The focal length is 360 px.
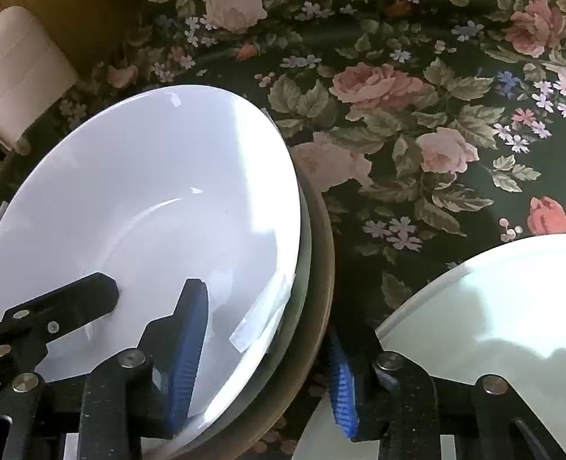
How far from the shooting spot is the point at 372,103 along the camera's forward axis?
8.21 inches

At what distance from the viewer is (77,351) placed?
13.5 centimetres

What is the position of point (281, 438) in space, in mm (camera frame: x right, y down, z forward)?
(1, 85, 128)

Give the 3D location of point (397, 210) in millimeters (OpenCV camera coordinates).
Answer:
(57, -9, 172)

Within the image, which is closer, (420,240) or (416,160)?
(420,240)

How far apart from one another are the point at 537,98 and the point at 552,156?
0.05 m

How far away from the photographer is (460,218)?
161 millimetres

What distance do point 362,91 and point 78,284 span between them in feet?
0.64

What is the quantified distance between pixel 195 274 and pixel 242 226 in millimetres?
28

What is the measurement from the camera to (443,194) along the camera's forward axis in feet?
0.56

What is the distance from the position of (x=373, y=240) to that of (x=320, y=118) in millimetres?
90

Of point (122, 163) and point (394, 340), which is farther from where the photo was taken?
point (122, 163)

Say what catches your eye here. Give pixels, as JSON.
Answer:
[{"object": "pale green plate", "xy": [557, 355]}]

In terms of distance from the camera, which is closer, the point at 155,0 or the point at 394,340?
the point at 394,340

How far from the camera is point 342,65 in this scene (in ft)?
0.75

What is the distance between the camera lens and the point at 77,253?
0.15 meters

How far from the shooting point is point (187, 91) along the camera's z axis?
0.416ft

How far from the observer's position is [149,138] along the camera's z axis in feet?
0.47
